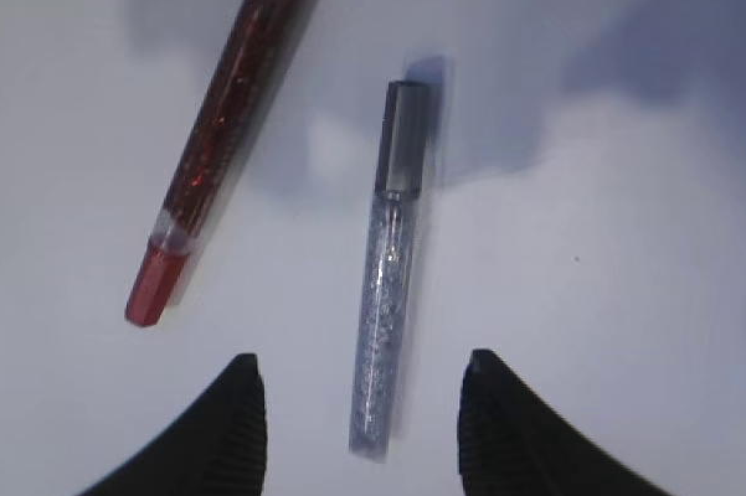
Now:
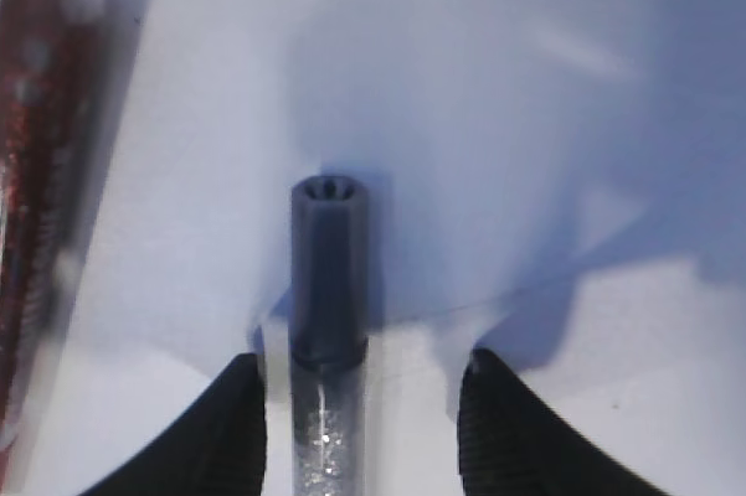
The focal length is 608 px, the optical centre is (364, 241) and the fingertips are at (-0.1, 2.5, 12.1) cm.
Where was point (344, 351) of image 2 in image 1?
[406, 189]
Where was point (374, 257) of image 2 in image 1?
[432, 136]
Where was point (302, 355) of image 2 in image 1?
[380, 188]
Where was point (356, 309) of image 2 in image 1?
[417, 162]
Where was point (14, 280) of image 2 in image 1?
[226, 126]
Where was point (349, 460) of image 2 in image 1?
[400, 270]
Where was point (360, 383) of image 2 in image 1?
[414, 214]
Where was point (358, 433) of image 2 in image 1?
[408, 251]
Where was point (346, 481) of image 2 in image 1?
[397, 287]
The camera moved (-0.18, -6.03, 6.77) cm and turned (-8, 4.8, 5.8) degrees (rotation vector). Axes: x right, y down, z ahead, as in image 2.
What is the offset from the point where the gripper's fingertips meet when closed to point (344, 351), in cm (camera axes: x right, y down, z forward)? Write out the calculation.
Match in image 1: (406, 189)
Lens distortion: small
Corrected for the turn = (406, 189) rotated by (8, -4.8, -5.8) degrees = (345, 101)
Disparity in y = 101 - 351 = -250 px
Pixels from centre = 101 - 241 = -140 px
Depth = (focal length × move down - pixels from centre × move ahead) / disparity = (608 × (-6.03) - (-140) × 6.77) / (-250) = (-3666.24 - (-947.8)) / (-250) = -2718.44 / (-250) = 10.9 cm
Right of the camera = (x - centre x) × depth / focal length = (344 - 364) × 10.9 / 608 = -0.4 cm
Down from the camera = (y - centre y) × depth / focal length = (351 - 241) × 10.9 / 608 = 2.0 cm
From the fingertips = (right, down, depth) - fingertips = (-0.4, 2.0, 10.9) - (-0.1, 2.5, 12.1) = (-0.3, -0.5, -1.2) cm
Between the fingers? maybe
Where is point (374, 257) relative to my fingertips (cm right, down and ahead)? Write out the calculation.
Match in image 1: (432, 136)
Lens distortion: small
Corrected for the turn = (432, 136) rotated by (8, -4.8, -5.8) degrees = (367, 43)
Disparity in y = 43 - 257 = -214 px
Pixels from centre = 43 - 241 = -198 px
Depth = (focal length × move down - pixels from centre × move ahead) / disparity = (608 × (-6.03) - (-198) × 6.77) / (-214) = (-3666.24 - (-1340.46)) / (-214) = -2325.78 / (-214) = 10.9 cm
Right of the camera = (x - centre x) × depth / focal length = (374 - 364) × 10.9 / 608 = 0.2 cm
Down from the camera = (y - centre y) × depth / focal length = (257 - 241) × 10.9 / 608 = 0.3 cm
From the fingertips = (right, down, depth) - fingertips = (0.2, 0.3, 10.9) - (-0.1, 2.5, 12.1) = (0.3, -2.2, -1.2) cm
Between the fingers? no
